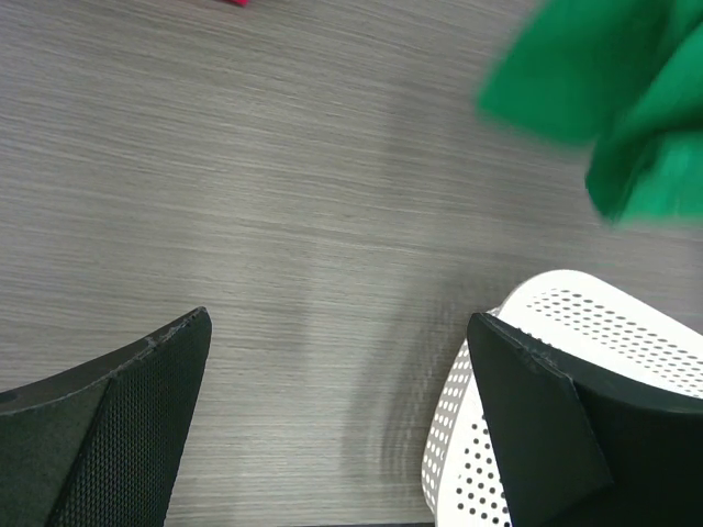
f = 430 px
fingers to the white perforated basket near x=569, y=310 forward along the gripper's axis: 4.7 inches
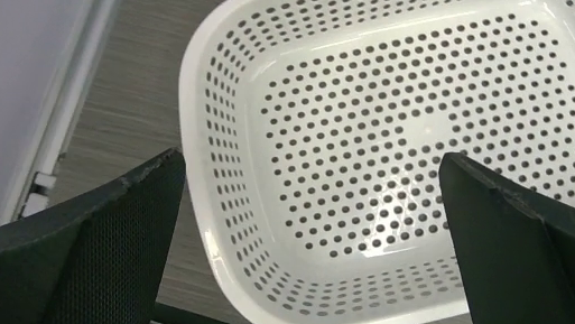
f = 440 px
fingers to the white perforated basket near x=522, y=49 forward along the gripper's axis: 7.9 inches
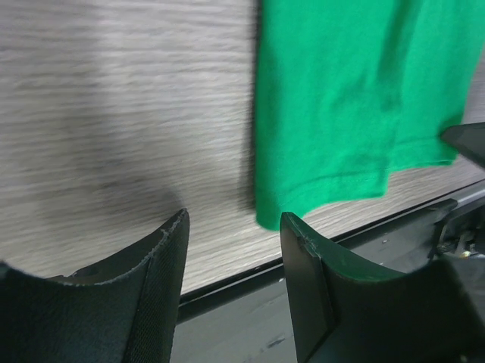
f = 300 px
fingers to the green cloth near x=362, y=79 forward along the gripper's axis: 3.1 inches
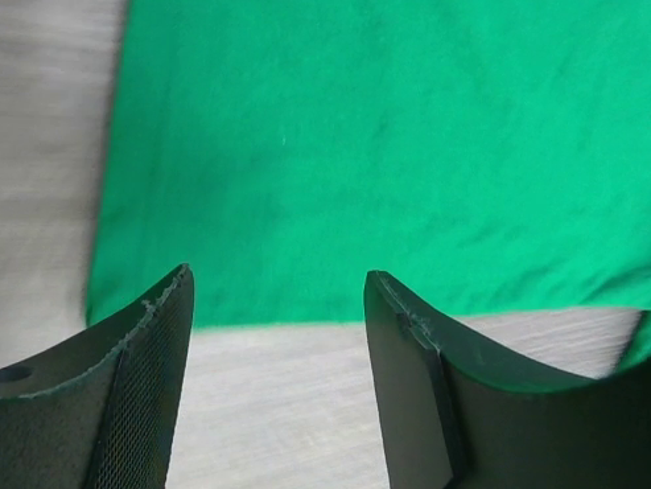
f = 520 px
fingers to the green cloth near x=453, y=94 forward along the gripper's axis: 4.0 inches
